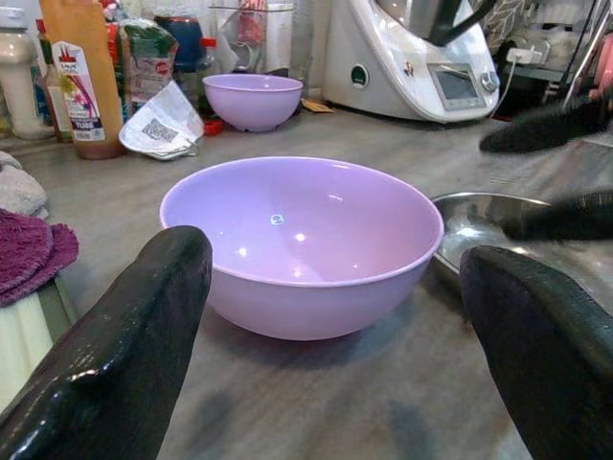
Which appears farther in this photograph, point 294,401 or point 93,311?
point 294,401

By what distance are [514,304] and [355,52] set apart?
2.108 ft

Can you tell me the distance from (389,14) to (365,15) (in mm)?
56

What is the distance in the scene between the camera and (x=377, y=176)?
0.831 feet

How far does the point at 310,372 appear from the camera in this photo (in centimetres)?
18.8

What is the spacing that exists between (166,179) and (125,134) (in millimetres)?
90

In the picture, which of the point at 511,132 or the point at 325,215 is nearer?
the point at 511,132

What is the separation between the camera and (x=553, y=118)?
212 mm

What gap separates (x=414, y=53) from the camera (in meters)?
0.63

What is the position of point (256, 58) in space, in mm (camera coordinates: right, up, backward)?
(-92, 283, -650)

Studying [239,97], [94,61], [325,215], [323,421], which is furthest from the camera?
[239,97]

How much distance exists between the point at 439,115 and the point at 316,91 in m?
0.26

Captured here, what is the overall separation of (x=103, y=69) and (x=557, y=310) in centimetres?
44.3

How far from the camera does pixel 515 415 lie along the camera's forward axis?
0.08 meters

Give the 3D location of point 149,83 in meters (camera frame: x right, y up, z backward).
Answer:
(-0.197, 0.174, -0.469)

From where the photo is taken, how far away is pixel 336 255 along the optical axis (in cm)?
25.3

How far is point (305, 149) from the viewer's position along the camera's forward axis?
1.638 feet

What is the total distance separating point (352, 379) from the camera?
0.18m

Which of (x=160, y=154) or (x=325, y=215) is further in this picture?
(x=160, y=154)

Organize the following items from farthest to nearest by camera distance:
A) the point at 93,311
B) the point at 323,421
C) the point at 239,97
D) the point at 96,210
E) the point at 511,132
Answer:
the point at 239,97, the point at 96,210, the point at 511,132, the point at 323,421, the point at 93,311

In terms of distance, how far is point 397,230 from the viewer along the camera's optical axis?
236 mm

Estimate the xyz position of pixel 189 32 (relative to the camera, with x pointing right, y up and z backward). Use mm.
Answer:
(-172, 274, -541)

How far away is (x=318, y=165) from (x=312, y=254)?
0.201 feet
